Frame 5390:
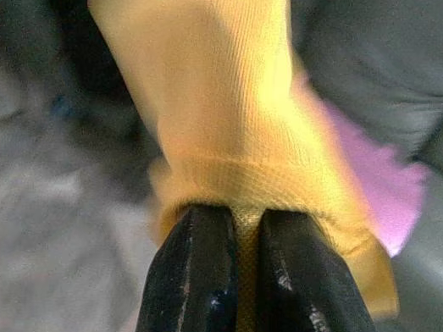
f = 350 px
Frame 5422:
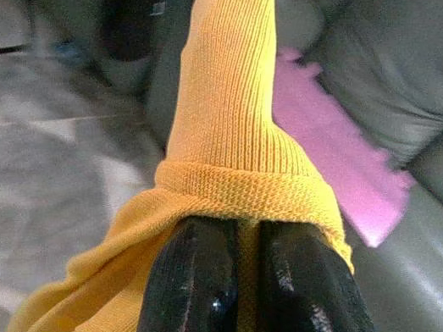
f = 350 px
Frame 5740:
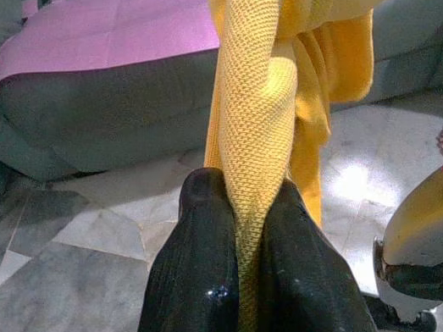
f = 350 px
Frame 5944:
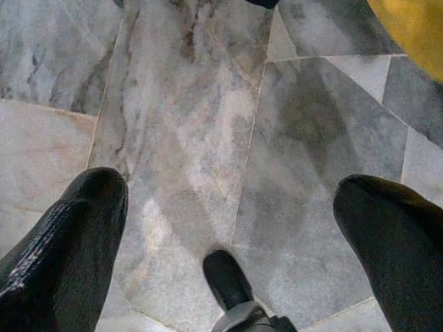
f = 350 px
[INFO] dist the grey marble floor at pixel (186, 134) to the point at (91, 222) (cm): 61.8
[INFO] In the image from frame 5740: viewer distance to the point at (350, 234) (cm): 86.1
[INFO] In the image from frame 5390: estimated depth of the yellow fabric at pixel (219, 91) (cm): 9.0
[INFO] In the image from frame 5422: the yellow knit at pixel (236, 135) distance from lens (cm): 8.4
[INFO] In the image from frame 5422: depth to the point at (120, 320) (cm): 8.8
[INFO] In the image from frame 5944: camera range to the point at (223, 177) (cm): 67.6
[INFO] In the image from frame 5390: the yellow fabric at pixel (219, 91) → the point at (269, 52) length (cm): 1.8
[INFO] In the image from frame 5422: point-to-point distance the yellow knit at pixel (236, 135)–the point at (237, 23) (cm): 4.4
